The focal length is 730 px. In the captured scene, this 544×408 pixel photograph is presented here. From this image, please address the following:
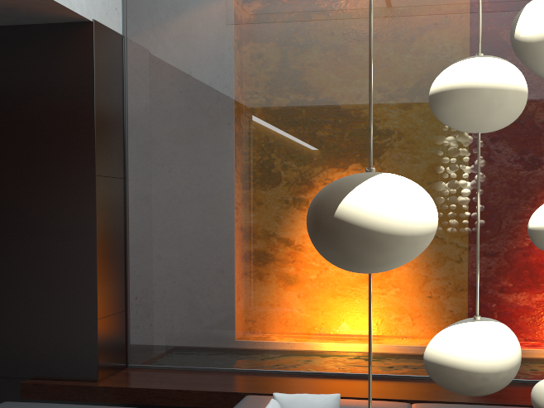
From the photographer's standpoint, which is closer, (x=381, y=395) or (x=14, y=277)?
(x=381, y=395)

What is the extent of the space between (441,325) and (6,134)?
3228 millimetres

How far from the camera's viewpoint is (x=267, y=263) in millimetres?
5171

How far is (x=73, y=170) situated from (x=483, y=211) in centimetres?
275

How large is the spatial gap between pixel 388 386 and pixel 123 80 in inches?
112

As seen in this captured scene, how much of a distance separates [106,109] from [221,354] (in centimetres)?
189

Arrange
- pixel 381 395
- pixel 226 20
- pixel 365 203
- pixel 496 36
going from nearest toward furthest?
1. pixel 365 203
2. pixel 381 395
3. pixel 496 36
4. pixel 226 20

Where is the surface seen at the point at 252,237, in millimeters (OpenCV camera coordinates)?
(-136, 235, 5200)

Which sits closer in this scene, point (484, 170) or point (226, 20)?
point (484, 170)

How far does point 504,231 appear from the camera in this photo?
15.8 feet

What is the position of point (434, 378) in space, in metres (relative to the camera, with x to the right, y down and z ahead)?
(0.13, 0.14, 0.57)

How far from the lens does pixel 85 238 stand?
16.3ft

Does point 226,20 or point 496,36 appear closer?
point 496,36

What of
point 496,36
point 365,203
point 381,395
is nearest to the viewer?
point 365,203

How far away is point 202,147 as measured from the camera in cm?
529

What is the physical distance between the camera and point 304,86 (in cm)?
513

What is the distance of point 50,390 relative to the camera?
193 inches

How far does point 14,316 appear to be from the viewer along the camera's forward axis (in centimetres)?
508

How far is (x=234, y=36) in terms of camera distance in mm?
5248

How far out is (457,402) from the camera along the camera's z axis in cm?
430

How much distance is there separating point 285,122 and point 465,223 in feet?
4.64

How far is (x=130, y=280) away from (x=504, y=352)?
502 centimetres

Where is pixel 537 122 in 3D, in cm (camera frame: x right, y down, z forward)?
(175, -53, 477)
